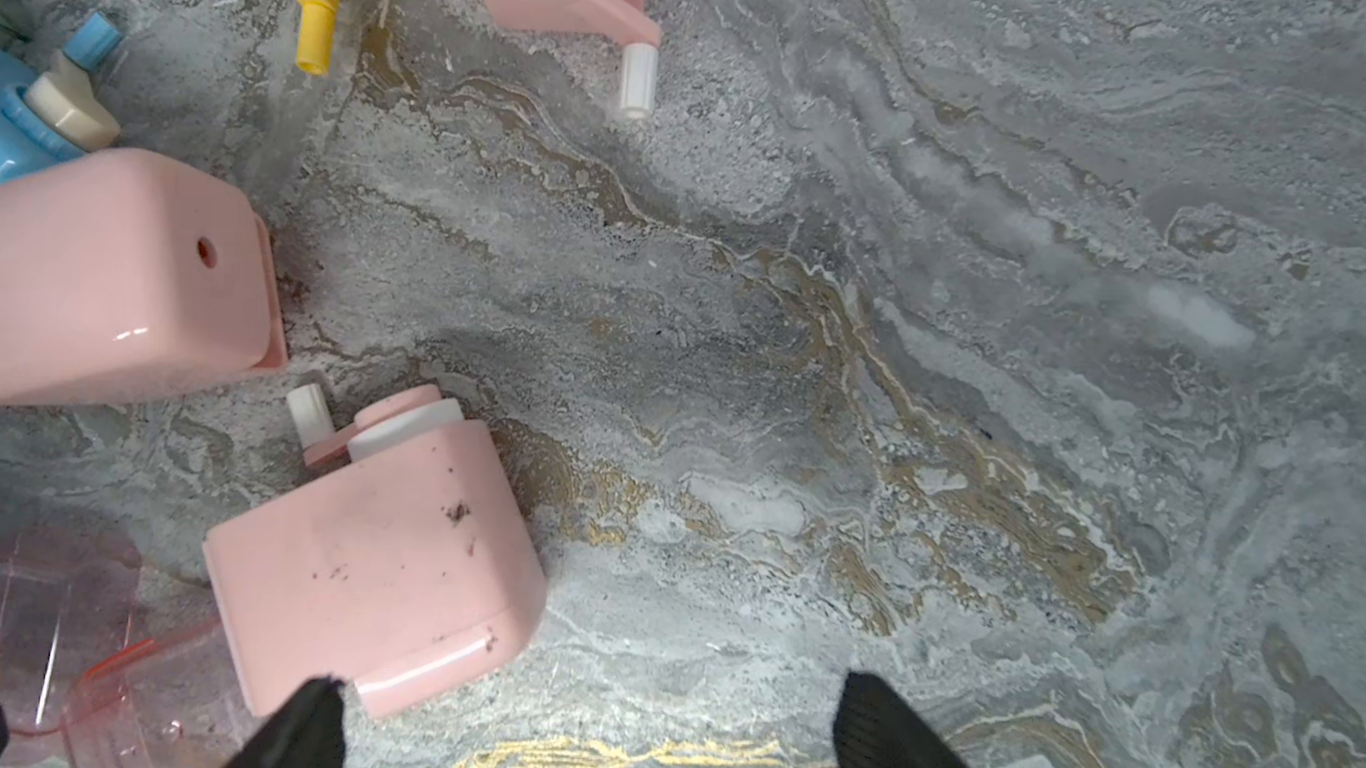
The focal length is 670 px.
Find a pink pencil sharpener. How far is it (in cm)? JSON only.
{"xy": [377, 579], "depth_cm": 17.8}
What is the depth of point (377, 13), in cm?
25.3
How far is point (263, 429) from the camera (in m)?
0.242
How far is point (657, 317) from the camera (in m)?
0.235
